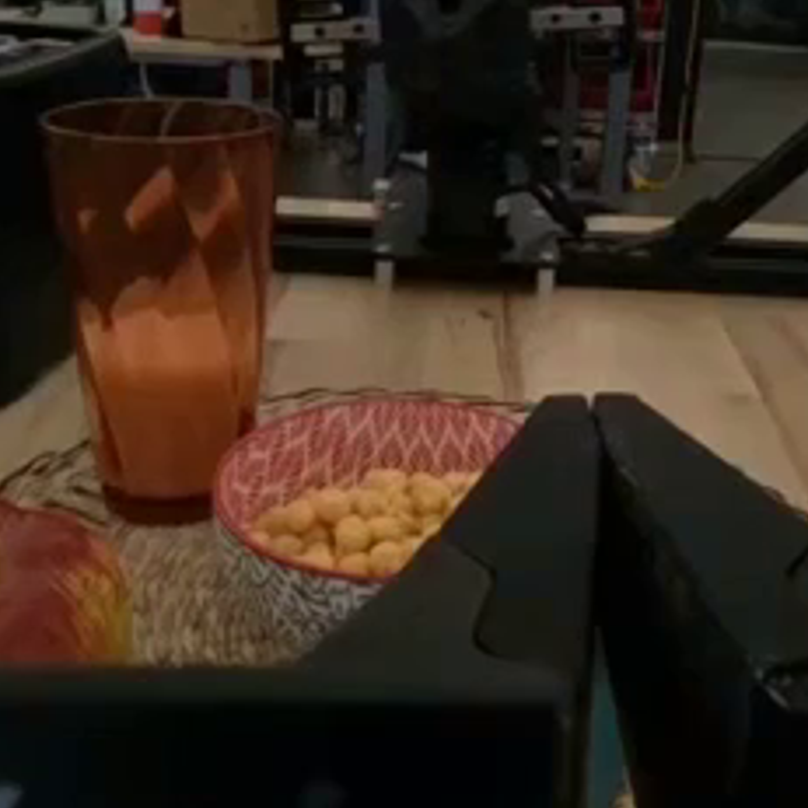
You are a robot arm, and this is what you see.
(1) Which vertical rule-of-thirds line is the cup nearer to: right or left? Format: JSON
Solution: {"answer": "left"}
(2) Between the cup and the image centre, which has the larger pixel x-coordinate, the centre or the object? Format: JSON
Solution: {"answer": "the centre"}
